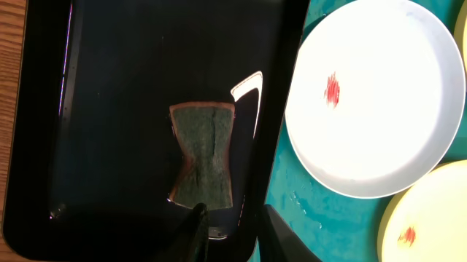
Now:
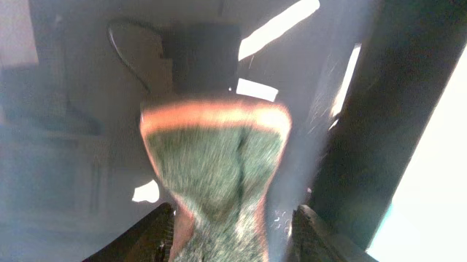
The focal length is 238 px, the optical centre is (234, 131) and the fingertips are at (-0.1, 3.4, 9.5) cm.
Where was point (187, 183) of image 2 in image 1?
[191, 133]
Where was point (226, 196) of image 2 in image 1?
[207, 138]
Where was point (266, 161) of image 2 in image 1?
[224, 123]
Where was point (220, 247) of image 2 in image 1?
[205, 170]
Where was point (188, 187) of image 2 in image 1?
[191, 136]
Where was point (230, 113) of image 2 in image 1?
[208, 103]
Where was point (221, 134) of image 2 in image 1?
[204, 109]
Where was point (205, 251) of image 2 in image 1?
[198, 174]
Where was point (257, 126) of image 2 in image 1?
[220, 107]
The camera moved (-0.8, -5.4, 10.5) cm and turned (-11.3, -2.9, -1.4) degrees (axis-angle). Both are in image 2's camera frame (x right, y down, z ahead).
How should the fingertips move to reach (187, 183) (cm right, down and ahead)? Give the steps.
Same point in image 1: (191, 133)
Lens distortion: small
With the camera's turn undone = (191, 133) rotated by (11.3, 2.9, 1.4) degrees = (203, 85)
Disparity in y = 85 - 183 = -98 px
Pixels from centre = 85 - 131 = -46 px
Depth = (focal length · move down - pixels from centre · move ahead) / disparity = (238 · (-5.4) - (-46) · 10.5) / (-98) = (-1285.2 - (-483)) / (-98) = -802.2 / (-98) = 8.2 cm
Right of the camera = (x - centre x) · depth / focal length = (187 - 234) · 8.2 / 238 = -1.6 cm
Down from the camera = (y - centre y) · depth / focal length = (183 - 131) · 8.2 / 238 = 1.8 cm
From the fingertips = (right, down, depth) - fingertips = (-1.6, 1.8, 8.2) - (-0.1, 3.4, 9.5) = (-1.5, -1.6, -1.3) cm
If I closed now, would that point be between the fingertips? no
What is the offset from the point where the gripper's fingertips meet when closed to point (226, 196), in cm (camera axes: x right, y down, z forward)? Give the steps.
Same point in image 1: (207, 138)
Lens distortion: small
With the camera's turn undone = (207, 138) rotated by (11.3, 2.9, 1.4) degrees = (219, 90)
Disparity in y = 90 - 196 = -106 px
Pixels from centre = 90 - 131 = -41 px
Depth = (focal length · move down - pixels from centre · move ahead) / disparity = (238 · (-5.4) - (-41) · 10.5) / (-106) = (-1285.2 - (-430.5)) / (-106) = -854.7 / (-106) = 8.1 cm
Right of the camera = (x - centre x) · depth / focal length = (226 - 234) · 8.1 / 238 = -0.3 cm
Down from the camera = (y - centre y) · depth / focal length = (196 - 131) · 8.1 / 238 = 2.2 cm
From the fingertips = (right, down, depth) - fingertips = (-0.3, 2.2, 8.1) - (-0.1, 3.4, 9.5) = (-0.2, -1.2, -1.4) cm
If I closed now, would that point be between the fingertips? maybe
